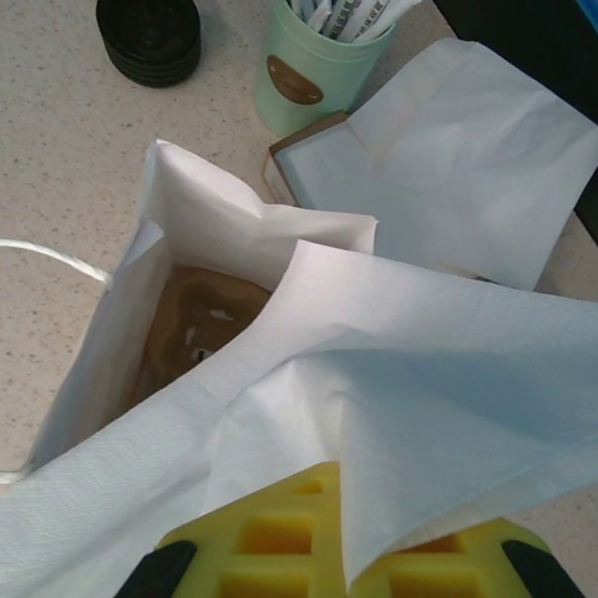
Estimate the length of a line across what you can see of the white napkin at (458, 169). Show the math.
Actual size ≈ 24.2 cm
Edges: (364, 106), (558, 235)
Apparent size = √((558 - 364)² + (235 - 106)²) = 233 px
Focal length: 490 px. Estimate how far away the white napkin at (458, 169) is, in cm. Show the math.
Distance from the camera = focal length · actual size / apparent size = 490 · 24.2 / 233 = 50.9 cm
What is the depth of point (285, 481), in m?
0.080
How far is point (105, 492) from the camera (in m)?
0.182
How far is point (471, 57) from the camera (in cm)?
42.4
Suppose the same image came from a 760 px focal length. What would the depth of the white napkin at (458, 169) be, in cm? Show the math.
Distance from the camera = focal length · actual size / apparent size = 760 · 24.2 / 233 = 78.9 cm
